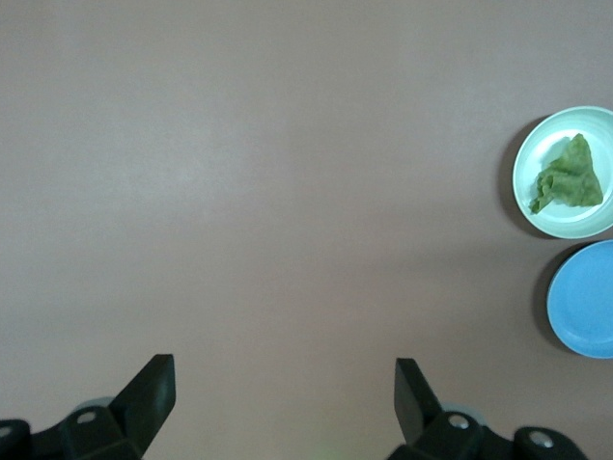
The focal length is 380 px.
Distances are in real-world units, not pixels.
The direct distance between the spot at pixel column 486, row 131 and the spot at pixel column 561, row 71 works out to 14.1 centimetres.
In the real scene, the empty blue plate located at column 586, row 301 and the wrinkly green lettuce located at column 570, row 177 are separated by 20.9 centimetres, point to point.
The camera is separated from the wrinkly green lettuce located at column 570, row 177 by 57.2 centimetres.
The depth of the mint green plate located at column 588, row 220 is 58.4 centimetres.
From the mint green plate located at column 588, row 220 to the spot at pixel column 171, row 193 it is 66.4 centimetres.
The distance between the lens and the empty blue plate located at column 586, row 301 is 60.8 centimetres.
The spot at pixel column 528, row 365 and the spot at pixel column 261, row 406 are 46.8 centimetres apart.
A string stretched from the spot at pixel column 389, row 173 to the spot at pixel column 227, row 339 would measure 38.6 centimetres.
